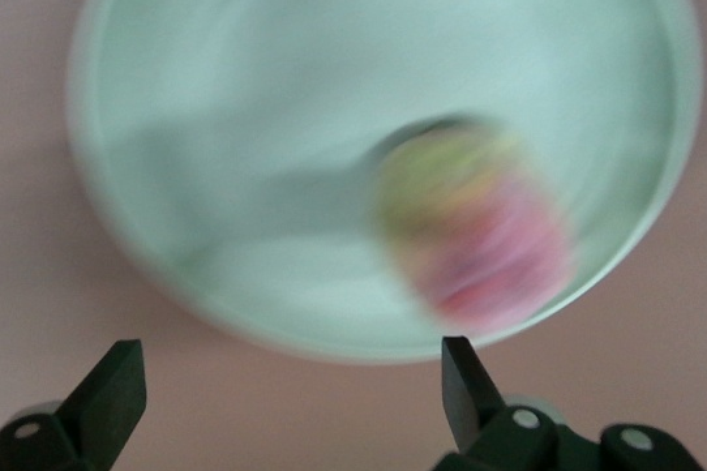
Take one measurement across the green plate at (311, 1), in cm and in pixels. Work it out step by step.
Actual size: about 26.1 cm
Edge pixels: (71, 105), (698, 105)
Size in pixels = 698 - 71 = 627 px
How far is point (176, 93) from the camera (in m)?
0.21
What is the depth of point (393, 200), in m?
0.20
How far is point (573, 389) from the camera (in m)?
0.30
